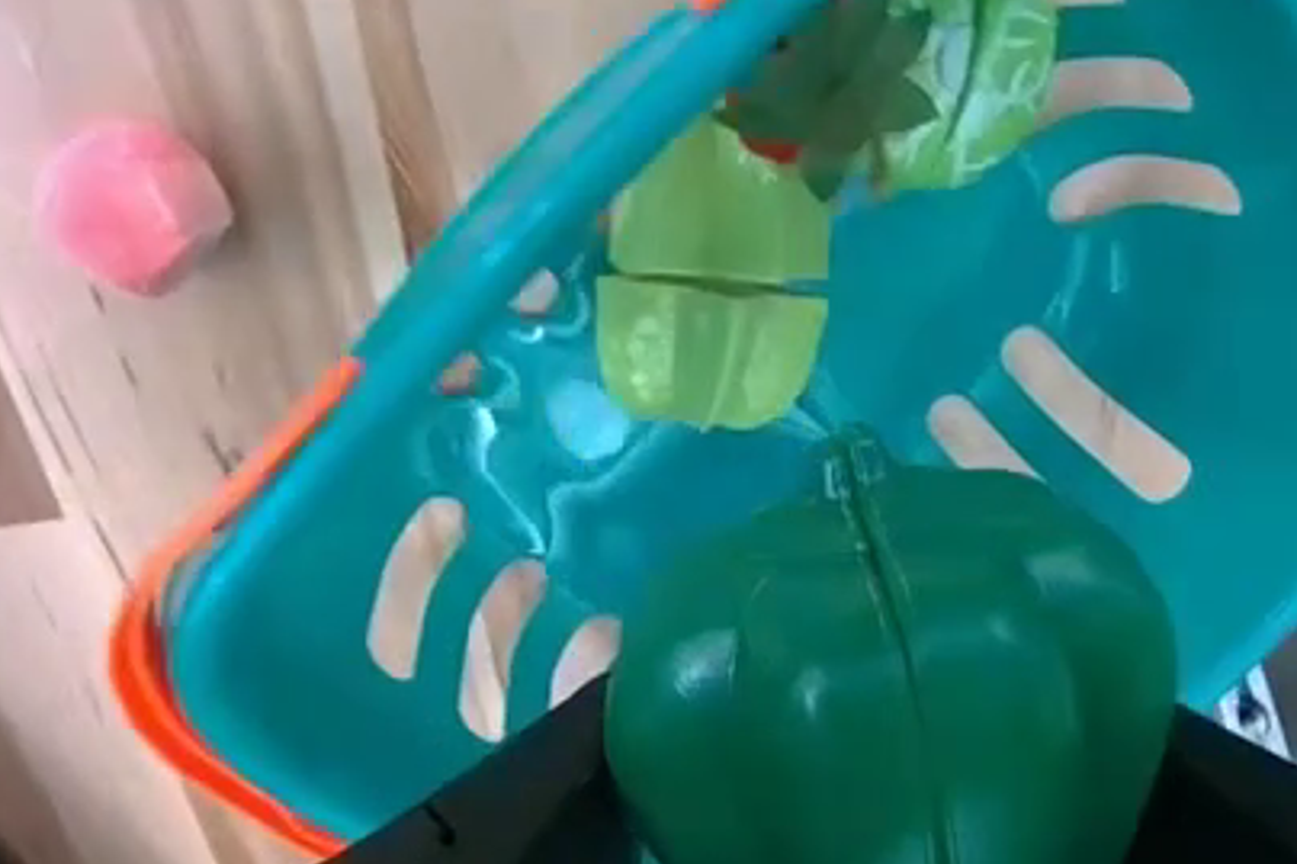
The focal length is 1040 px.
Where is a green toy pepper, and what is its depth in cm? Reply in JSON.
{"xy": [894, 695], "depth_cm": 7.0}
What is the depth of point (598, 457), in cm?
26.4
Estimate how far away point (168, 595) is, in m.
0.157
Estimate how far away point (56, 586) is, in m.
0.248
